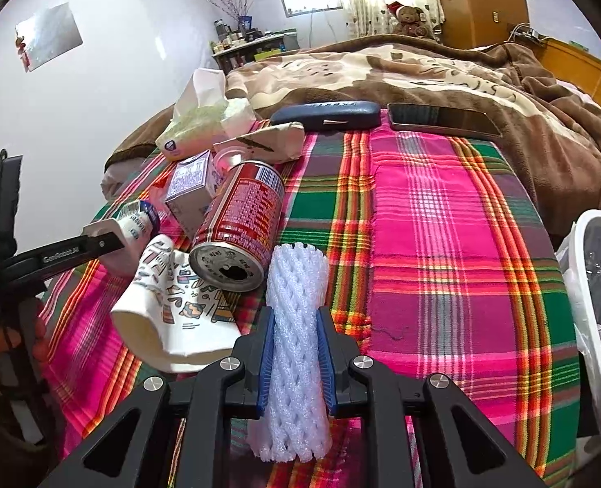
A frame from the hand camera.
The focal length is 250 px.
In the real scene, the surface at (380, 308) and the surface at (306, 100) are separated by 48 centimeters, point to point.
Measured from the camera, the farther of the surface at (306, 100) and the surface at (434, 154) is the surface at (306, 100).
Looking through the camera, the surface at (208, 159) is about 20 centimeters away.
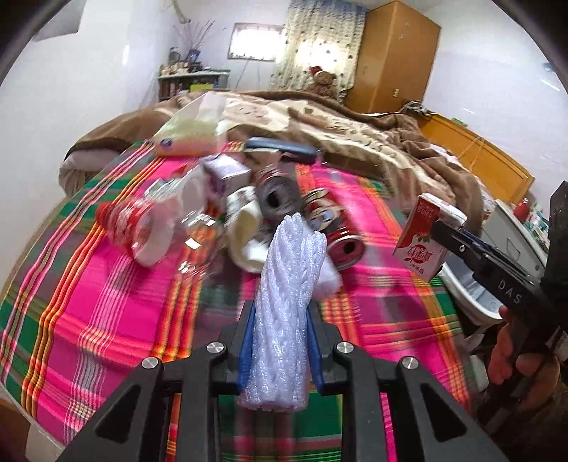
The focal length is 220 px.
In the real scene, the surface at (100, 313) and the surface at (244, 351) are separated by 16 centimeters, point to point.
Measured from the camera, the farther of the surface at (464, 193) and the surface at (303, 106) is the surface at (303, 106).
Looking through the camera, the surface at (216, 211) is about 26 centimeters away.
